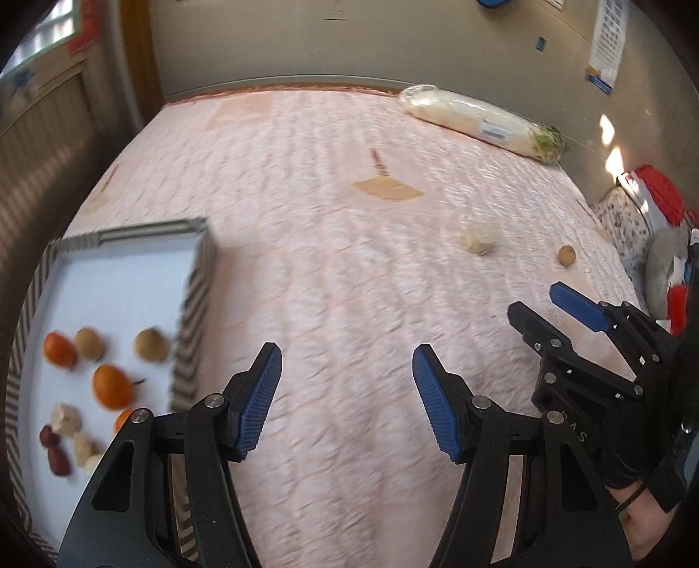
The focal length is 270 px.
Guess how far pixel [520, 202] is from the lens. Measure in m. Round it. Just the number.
0.29
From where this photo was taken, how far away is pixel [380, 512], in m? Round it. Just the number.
0.12
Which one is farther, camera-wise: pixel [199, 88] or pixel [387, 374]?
pixel [199, 88]
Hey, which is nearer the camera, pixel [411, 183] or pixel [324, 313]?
pixel [324, 313]
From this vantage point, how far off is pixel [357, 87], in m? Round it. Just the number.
0.45
